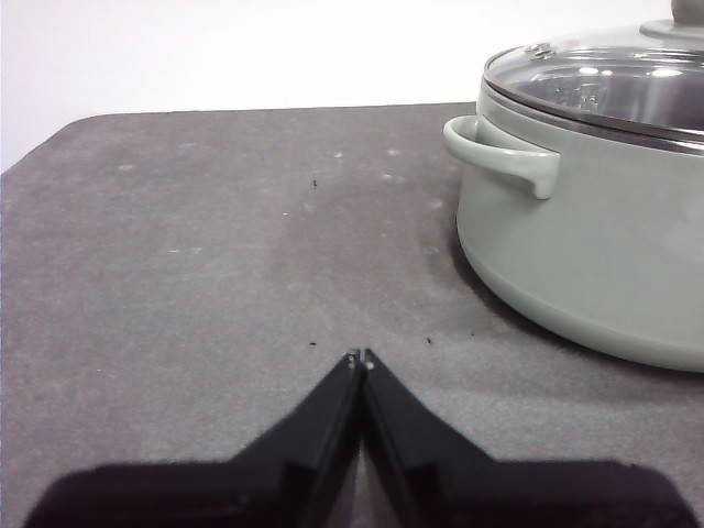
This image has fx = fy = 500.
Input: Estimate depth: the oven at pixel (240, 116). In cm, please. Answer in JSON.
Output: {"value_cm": null}
